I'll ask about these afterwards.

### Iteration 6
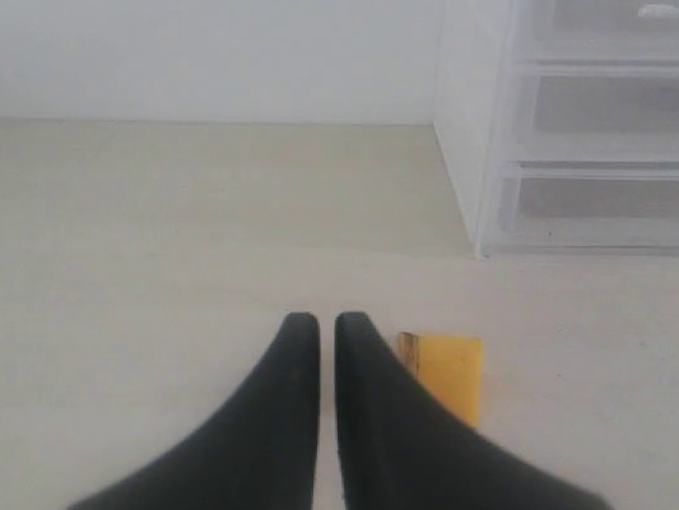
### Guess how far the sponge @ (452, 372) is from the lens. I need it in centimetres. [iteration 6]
roughly 34.2cm

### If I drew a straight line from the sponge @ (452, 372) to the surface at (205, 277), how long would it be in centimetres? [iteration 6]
roughly 20.1cm


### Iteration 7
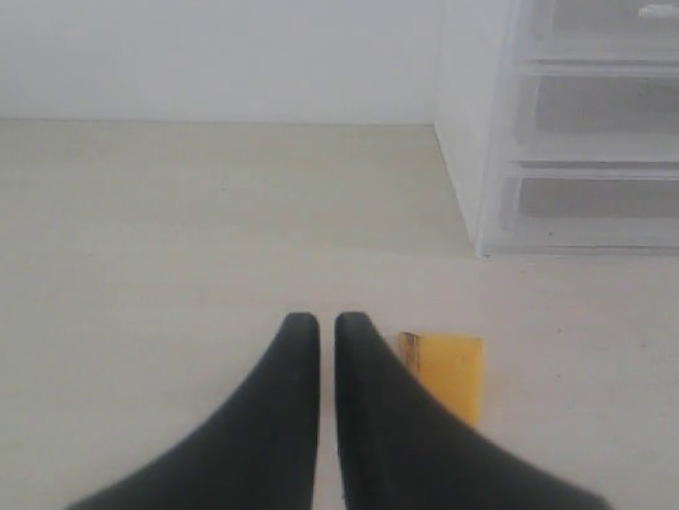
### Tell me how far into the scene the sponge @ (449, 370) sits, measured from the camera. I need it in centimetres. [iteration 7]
roughly 34.2cm

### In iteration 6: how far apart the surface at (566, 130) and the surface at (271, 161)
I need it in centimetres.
roughly 28.3cm


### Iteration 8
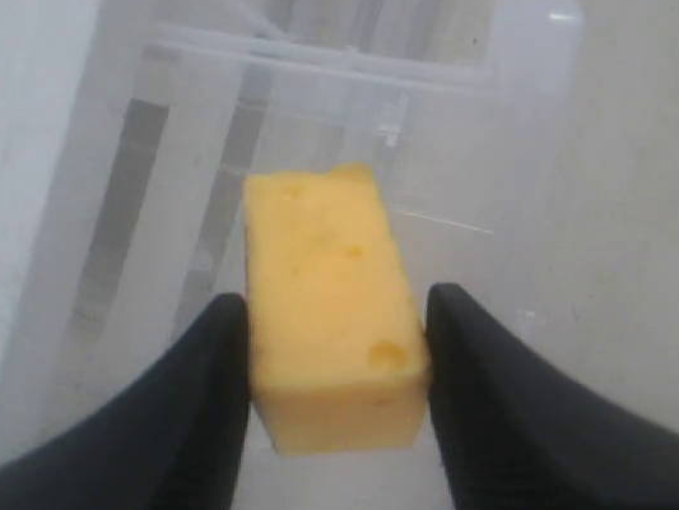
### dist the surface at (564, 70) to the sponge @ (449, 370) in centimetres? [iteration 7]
roughly 21.1cm

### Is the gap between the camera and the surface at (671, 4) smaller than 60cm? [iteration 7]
yep

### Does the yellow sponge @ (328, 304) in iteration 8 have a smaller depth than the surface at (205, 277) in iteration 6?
yep

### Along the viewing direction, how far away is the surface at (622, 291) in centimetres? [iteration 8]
roughly 31.9cm

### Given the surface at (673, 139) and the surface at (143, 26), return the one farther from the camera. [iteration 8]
the surface at (673, 139)

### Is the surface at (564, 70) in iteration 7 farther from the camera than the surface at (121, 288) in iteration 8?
yep

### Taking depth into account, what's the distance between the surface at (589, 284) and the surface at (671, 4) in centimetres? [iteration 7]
roughly 19.0cm

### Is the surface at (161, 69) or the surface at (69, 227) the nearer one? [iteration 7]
the surface at (69, 227)

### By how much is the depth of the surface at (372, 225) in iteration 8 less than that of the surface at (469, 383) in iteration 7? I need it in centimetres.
20.1cm

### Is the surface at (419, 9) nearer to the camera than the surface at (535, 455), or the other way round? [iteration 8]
the surface at (535, 455)

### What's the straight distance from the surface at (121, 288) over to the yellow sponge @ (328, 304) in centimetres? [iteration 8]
roughly 11.6cm

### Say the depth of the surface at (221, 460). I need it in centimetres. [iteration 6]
roughly 6.7cm

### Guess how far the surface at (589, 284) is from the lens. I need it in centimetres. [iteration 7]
roughly 45.4cm

